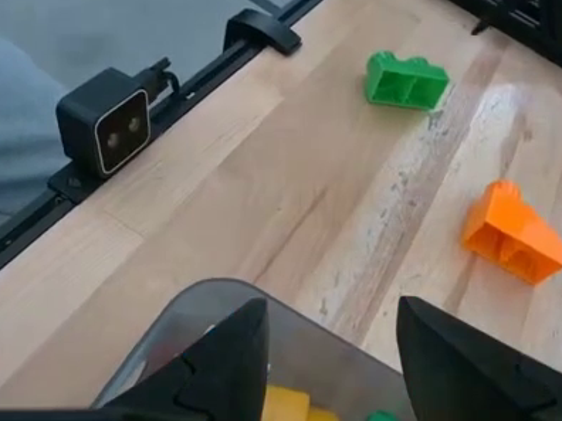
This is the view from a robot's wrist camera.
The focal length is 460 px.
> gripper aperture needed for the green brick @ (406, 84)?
1.5 inches
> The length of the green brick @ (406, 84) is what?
2.7 inches
